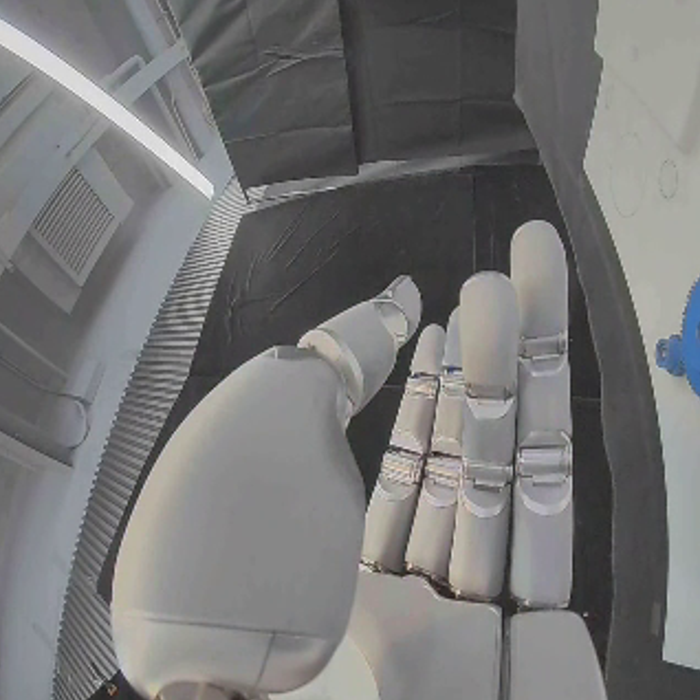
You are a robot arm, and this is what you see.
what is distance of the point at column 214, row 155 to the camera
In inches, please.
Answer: 100.3 in
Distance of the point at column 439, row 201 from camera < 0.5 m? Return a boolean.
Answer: false
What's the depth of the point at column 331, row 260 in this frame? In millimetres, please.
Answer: 1136 mm
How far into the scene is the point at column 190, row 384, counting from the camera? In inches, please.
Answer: 43.2 in
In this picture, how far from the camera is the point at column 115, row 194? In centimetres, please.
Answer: 170.1 cm
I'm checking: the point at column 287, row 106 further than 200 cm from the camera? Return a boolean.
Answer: false
